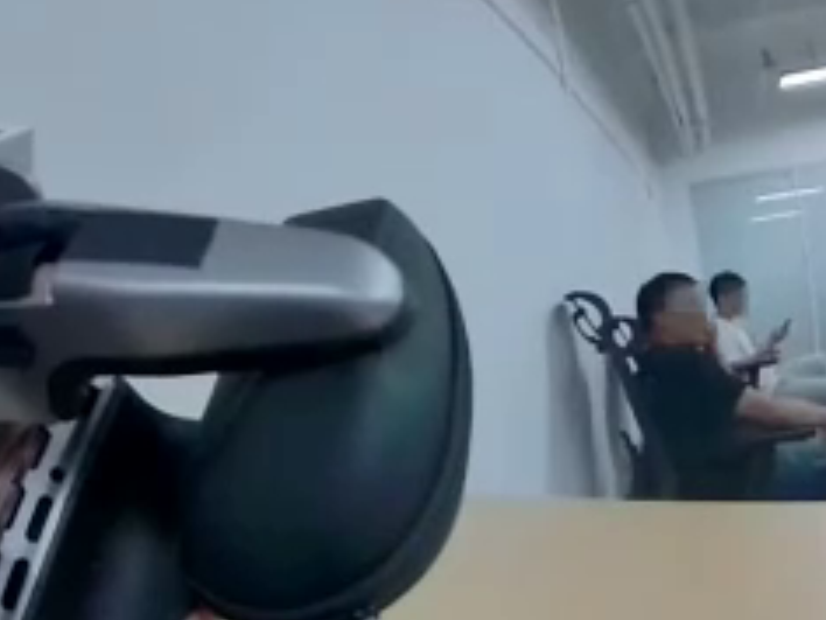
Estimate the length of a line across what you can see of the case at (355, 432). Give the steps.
Physical size ≈ 5.4 cm
Edge pixels: (237, 379), (463, 481)
Size in the image = √((463 − 237)² + (481 − 379)²) = 248 px
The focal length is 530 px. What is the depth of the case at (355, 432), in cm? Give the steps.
Depth = focal length × physical size ÷ size in the image = 530 × 5.4 ÷ 248 = 11.5 cm
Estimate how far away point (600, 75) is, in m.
2.678
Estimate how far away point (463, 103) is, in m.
1.279
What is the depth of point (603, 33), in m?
2.906
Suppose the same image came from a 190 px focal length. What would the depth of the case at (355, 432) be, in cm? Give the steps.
Depth = focal length × physical size ÷ size in the image = 190 × 5.4 ÷ 248 = 4.1 cm
